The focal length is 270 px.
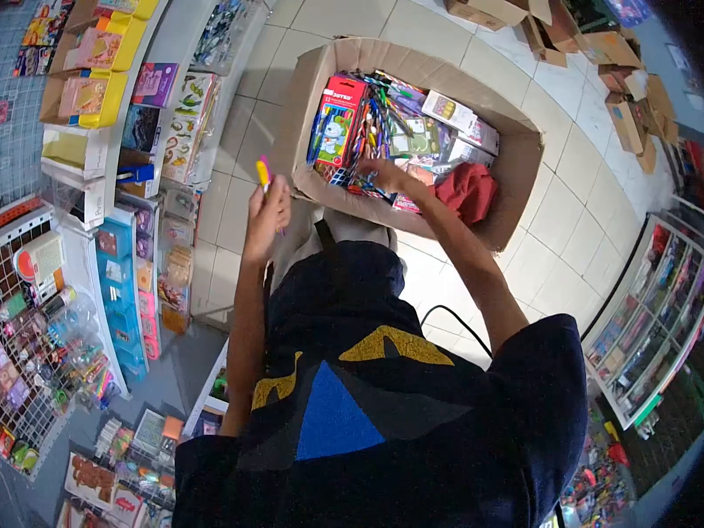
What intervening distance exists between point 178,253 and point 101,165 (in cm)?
77.6

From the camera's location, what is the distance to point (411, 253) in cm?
183.5

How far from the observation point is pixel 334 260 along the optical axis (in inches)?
17.58

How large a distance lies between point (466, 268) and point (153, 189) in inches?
40.40

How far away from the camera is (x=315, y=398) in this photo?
230 mm

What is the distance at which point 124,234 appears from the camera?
67.3cm

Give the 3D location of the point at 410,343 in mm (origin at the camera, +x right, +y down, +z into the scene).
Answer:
(62, 82, 270)

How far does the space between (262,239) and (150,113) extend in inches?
29.66

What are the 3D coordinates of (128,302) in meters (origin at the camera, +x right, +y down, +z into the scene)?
(-0.845, 0.144, 0.766)

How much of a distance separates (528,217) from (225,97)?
66.30 inches

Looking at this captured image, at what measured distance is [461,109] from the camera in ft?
1.821

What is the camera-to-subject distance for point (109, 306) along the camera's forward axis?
772mm

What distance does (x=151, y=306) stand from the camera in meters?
0.990

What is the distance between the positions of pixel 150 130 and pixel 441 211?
2.969ft

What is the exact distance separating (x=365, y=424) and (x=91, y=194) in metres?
0.829

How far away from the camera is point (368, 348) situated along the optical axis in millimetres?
290

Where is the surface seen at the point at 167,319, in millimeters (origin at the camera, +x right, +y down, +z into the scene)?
(-1096, 331, 1327)

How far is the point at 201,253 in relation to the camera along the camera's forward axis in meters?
1.328
